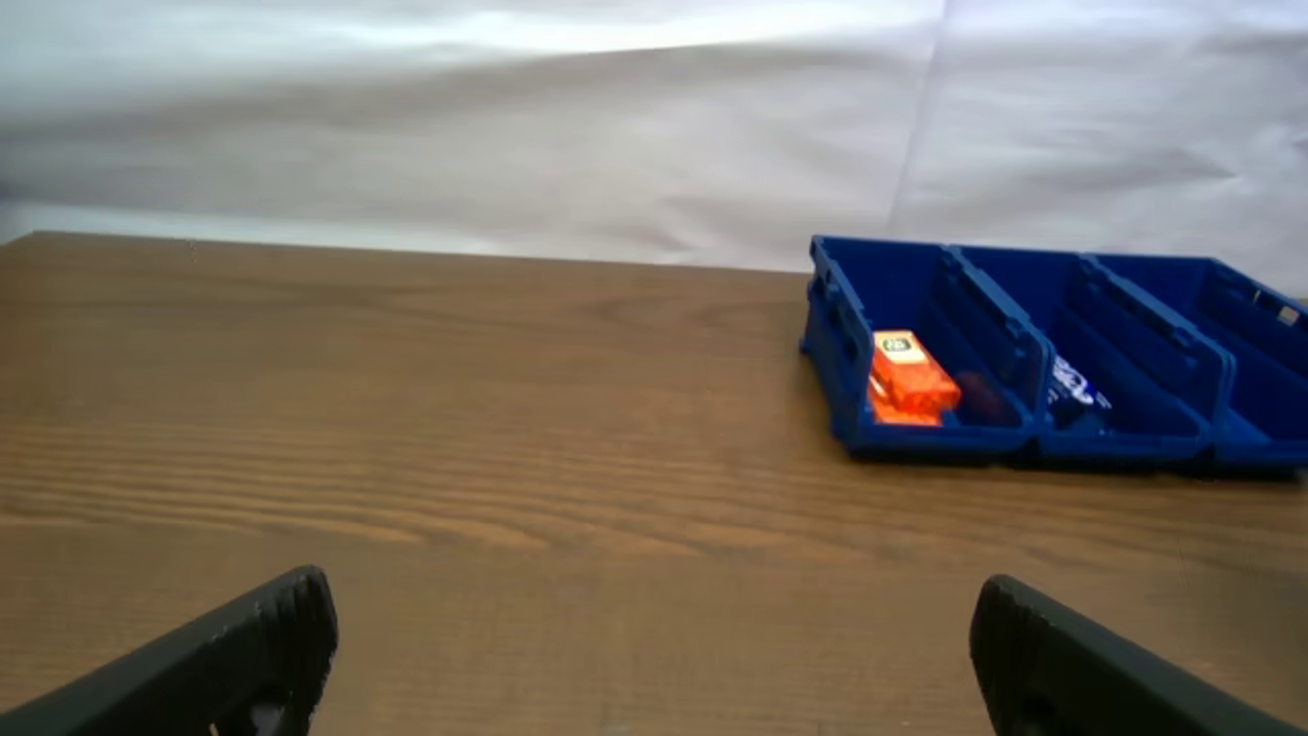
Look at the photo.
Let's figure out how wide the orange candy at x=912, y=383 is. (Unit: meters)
0.045 meters

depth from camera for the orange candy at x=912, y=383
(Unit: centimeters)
38.5 centimeters

